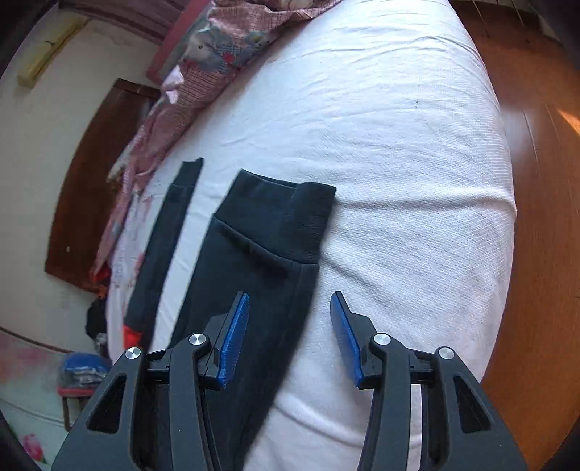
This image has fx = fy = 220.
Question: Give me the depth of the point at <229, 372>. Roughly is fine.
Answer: 7 centimetres.

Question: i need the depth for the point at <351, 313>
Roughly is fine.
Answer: 10 centimetres.

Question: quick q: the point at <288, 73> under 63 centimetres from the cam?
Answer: Yep.

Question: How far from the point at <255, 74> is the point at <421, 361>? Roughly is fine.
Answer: 48 centimetres.

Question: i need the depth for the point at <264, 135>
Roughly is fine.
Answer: 24 centimetres.

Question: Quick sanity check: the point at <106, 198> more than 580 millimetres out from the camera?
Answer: Yep.

